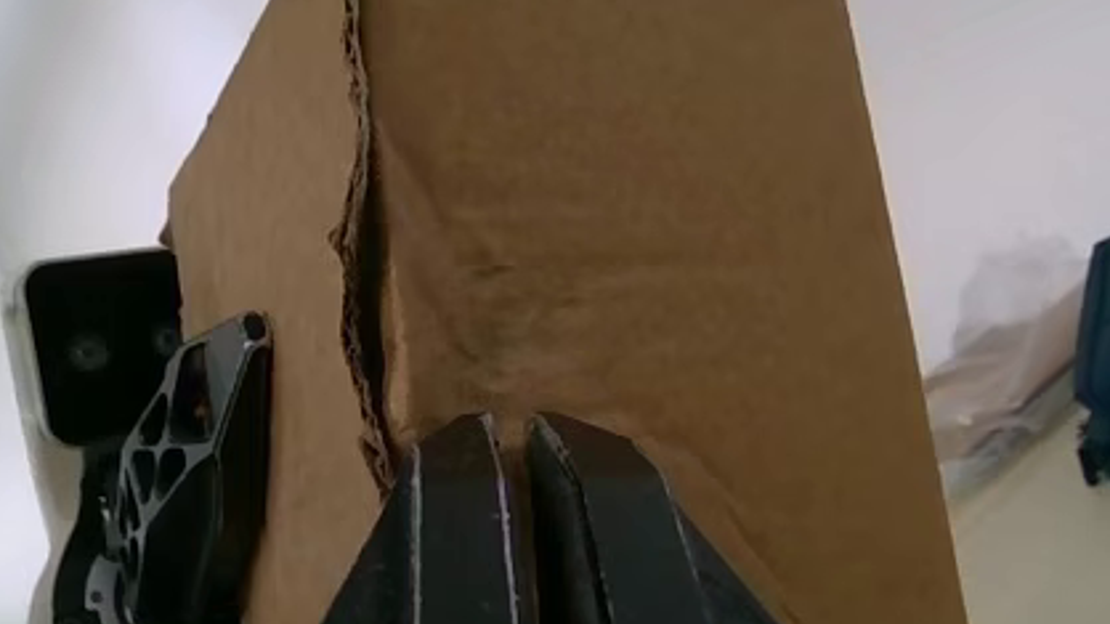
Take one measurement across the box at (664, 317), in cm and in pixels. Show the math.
Physical span: about 8.2 cm
Edge pixels: (275, 379), (899, 280)
Span in pixels = sqrt((899 - 275)^2 + (379 - 280)^2) = 632 px
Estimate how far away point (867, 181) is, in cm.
13.7
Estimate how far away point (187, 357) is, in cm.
15.9
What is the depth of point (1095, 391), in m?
0.475
